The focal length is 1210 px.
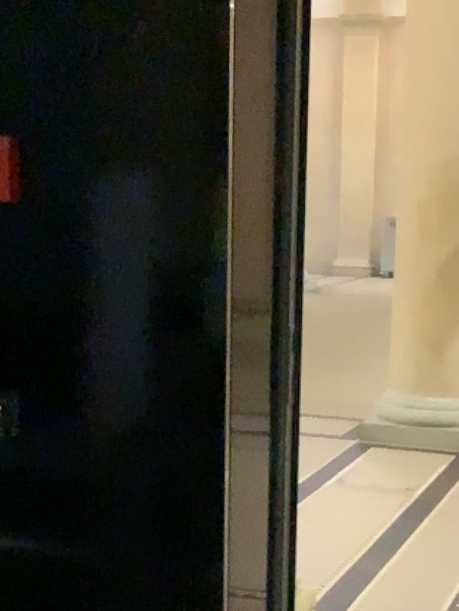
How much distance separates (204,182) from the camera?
2.41m

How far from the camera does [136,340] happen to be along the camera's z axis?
2.52m

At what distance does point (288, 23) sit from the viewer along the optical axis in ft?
8.71

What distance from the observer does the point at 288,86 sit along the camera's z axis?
8.76 ft

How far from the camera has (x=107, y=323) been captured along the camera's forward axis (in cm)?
253

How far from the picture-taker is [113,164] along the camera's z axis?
2.47m

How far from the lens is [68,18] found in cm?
248

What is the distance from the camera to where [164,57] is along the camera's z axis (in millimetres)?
2419
